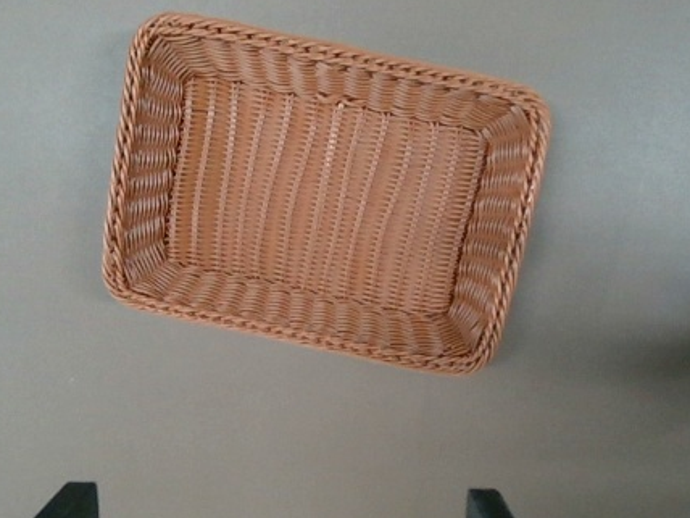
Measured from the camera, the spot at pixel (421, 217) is 576 millimetres away.
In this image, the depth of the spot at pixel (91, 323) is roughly 595 millimetres.
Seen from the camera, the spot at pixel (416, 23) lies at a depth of 558 millimetres.
